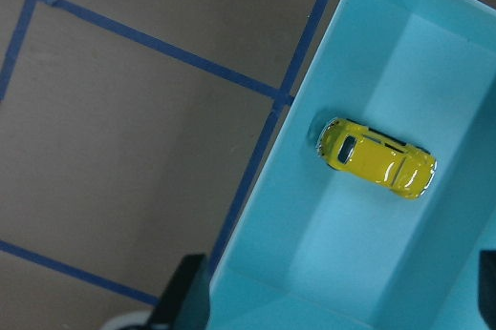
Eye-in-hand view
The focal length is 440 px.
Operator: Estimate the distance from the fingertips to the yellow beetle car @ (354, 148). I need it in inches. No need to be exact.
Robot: approx. 9 in
